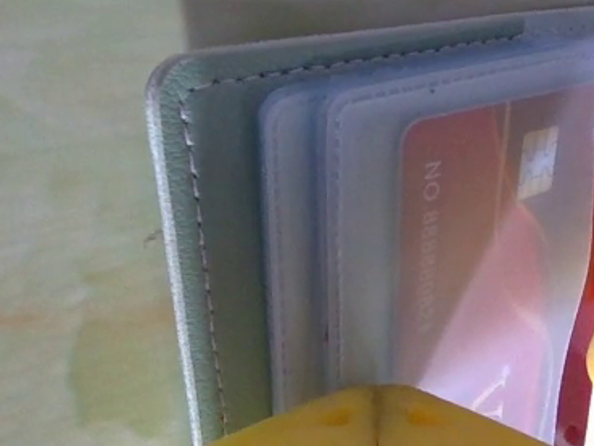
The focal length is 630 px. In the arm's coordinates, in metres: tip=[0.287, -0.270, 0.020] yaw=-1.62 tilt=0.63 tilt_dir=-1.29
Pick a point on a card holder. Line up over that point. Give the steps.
Card holder: pixel (206, 97)
Where the gripper would land: (377, 379)
Error right in the image ≈ -0.022 m
Error up in the image ≈ 0.044 m
Image right, in the arm's axes = (cos(yaw), sin(yaw)) = (cos(-1.62), sin(-1.62)) = (-0.049, -0.999)
Image up, in the arm's axes = (-sin(yaw), cos(yaw)) = (0.999, -0.049)
Move = error right × image right + error up × image up = -0.022 × (-0.049, -0.999) + 0.044 × (0.999, -0.049) = (0.045, 0.020) m
Target = tip + move = (0.287, -0.270) + (0.045, 0.020) = (0.332, -0.250) m
Distance to move = √(0.045² + 0.020²) = 0.049 m
Lined up before the move (within 0.02 m)? 0.049 ≥ 0.02, so no
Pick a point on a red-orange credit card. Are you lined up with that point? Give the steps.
Red-orange credit card: pixel (478, 255)
Where the gripper would land: (377, 379)
Error right in the image ≈ 0.016 m
Error up in the image ≈ 0.017 m
Image right, in the arm's axes = (cos(yaw), sin(yaw)) = (cos(-1.62), sin(-1.62)) = (-0.049, -0.999)
Image up, in the arm's axes = (-sin(yaw), cos(yaw)) = (0.999, -0.049)
Move = error right × image right + error up × image up = 0.016 × (-0.049, -0.999) + 0.017 × (0.999, -0.049) = (0.016, -0.017) m
Target = tip + move = (0.287, -0.270) + (0.016, -0.017) = (0.303, -0.287) m
Distance to move = √(0.016² + (-0.017)²) = 0.023 m
Lined up (within 0.02 m)? 0.023 ≥ 0.02, so no
